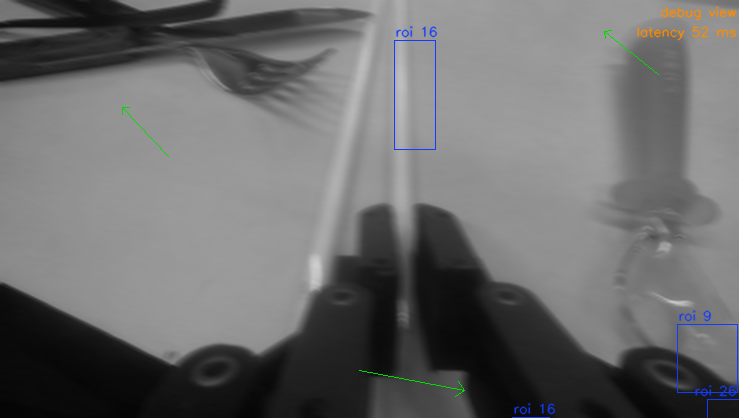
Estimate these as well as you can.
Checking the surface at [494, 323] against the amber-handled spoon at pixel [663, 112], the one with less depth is the surface at [494, 323].
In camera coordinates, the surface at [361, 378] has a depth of 2.0 inches.
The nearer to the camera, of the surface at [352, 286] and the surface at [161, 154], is the surface at [352, 286].
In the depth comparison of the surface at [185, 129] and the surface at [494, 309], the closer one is the surface at [494, 309].
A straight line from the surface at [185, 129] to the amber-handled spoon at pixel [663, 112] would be 6.6 inches long.
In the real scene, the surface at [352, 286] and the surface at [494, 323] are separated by 1.0 inches, point to point.
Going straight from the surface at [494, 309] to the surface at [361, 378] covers 1.0 inches.
